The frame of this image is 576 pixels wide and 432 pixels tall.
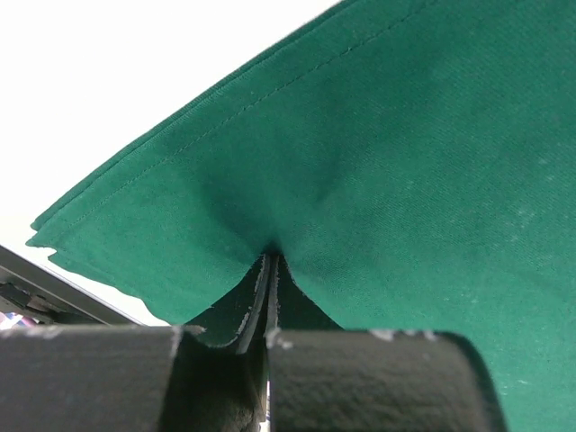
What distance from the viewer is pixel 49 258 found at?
18.7cm

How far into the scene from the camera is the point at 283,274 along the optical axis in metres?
0.117

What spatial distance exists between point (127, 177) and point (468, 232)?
0.116m

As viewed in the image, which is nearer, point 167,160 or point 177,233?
point 167,160

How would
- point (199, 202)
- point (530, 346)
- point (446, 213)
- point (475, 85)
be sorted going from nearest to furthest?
point (475, 85), point (446, 213), point (199, 202), point (530, 346)

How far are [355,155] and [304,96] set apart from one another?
22mm

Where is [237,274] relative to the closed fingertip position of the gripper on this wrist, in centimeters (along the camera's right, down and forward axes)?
(-1.7, 0.7, 0.9)

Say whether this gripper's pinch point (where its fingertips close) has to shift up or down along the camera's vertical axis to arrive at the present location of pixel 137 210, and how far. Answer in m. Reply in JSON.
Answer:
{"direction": "up", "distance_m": 0.021}

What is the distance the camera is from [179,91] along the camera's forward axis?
0.094 m

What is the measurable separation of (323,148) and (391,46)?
33 millimetres

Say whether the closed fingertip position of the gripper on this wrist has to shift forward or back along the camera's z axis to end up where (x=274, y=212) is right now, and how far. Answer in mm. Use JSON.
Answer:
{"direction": "back", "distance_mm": 25}

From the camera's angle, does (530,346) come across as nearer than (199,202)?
No

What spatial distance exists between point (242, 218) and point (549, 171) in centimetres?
9.3

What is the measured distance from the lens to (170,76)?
0.090 meters

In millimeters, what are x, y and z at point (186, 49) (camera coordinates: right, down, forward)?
(-24, -41, 84)

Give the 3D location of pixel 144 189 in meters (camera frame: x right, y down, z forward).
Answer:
(-0.051, -0.011, 0.127)

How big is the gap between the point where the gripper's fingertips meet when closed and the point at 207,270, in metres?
0.032

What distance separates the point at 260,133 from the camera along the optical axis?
101 mm

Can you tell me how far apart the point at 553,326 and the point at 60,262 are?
0.232 m

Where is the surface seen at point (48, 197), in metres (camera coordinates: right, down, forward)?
(-0.098, -0.009, 0.145)

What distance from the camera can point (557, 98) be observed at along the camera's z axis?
0.075m

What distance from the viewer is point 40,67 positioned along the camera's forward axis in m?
0.096

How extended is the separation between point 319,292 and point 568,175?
0.100 meters

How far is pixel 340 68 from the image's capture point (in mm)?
82

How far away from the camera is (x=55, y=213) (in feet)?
0.498

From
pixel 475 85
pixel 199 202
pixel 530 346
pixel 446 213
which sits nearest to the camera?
pixel 475 85
